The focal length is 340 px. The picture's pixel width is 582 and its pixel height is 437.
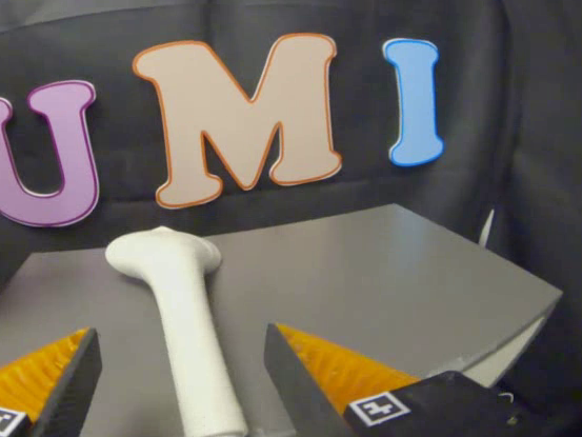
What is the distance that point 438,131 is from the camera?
0.66 metres

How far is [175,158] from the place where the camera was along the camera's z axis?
504 millimetres

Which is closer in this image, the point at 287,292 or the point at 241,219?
the point at 287,292

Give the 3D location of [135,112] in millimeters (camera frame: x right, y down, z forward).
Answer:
(-234, -189, 459)

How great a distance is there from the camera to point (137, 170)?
499 millimetres

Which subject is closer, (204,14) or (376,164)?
(204,14)

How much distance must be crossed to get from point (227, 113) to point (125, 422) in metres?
0.48

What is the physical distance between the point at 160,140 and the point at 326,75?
1.013 ft

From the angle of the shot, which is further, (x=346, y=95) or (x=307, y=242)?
(x=346, y=95)

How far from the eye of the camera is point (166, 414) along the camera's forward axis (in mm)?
183

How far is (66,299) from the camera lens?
0.30 metres

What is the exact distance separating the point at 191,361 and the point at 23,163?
497mm

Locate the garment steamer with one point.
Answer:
(188, 323)

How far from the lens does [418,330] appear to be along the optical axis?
0.27 m

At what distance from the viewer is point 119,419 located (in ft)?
0.56

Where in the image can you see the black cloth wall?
[556,112]

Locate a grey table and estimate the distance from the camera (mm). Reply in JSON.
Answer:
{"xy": [398, 292], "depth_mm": 335}

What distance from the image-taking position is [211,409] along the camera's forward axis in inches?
6.52

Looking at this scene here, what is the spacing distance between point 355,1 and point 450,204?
1.783ft

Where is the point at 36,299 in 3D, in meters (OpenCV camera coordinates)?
(-0.266, 0.114, 0.285)
